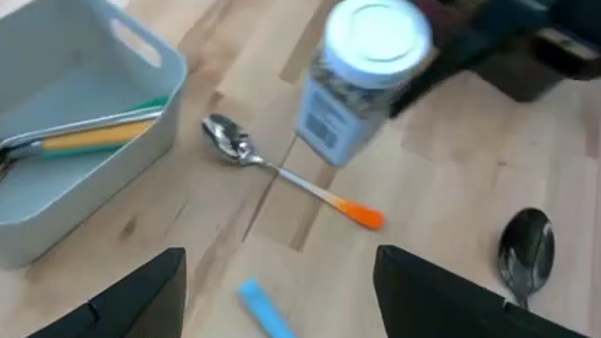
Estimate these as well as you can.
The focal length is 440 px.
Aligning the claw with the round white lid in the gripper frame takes 0.05 m to the right and 0.05 m up.
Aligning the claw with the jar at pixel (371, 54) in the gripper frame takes 0.05 m to the right and 0.04 m up.
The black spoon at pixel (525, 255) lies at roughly 0.34 m from the camera.
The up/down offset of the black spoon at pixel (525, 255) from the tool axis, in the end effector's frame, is 0.11 m down.
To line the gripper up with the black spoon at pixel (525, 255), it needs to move 0.21 m to the right.
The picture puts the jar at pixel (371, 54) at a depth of 0.19 m.
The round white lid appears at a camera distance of 0.20 m.
